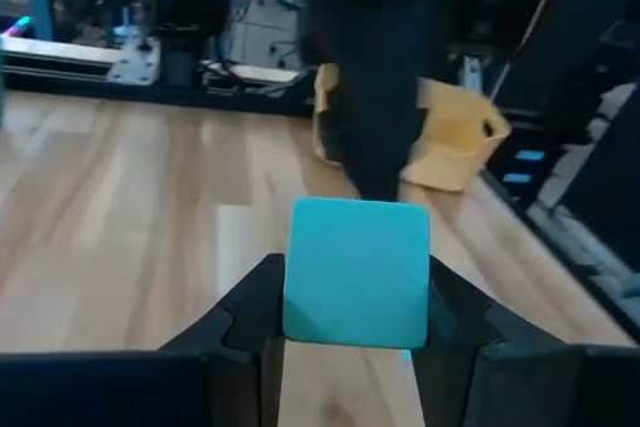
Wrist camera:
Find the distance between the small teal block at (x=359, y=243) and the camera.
8.7 cm

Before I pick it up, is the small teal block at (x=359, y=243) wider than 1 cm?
Yes

